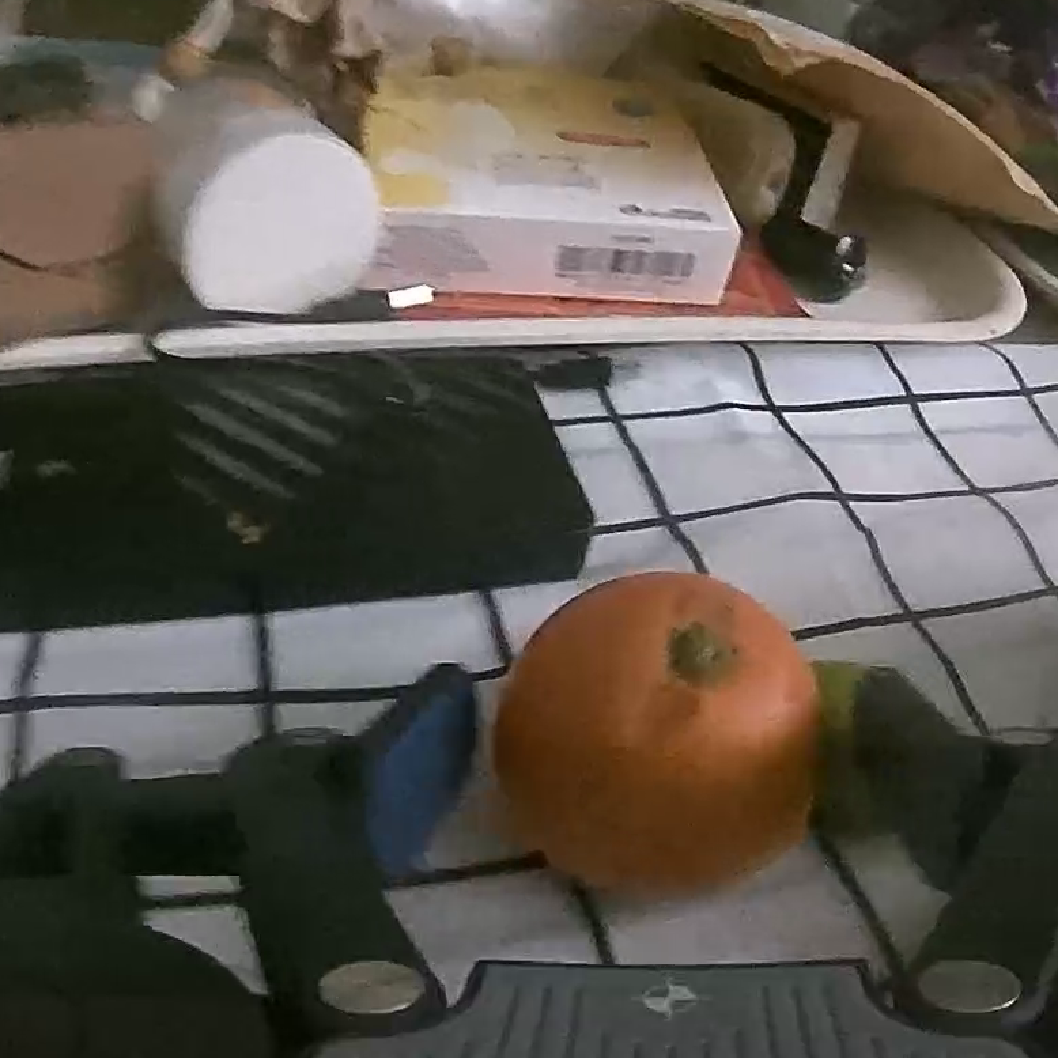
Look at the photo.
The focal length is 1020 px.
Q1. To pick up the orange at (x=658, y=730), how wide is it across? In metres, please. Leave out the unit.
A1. 0.048

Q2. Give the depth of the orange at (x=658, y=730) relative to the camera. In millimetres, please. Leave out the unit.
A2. 132

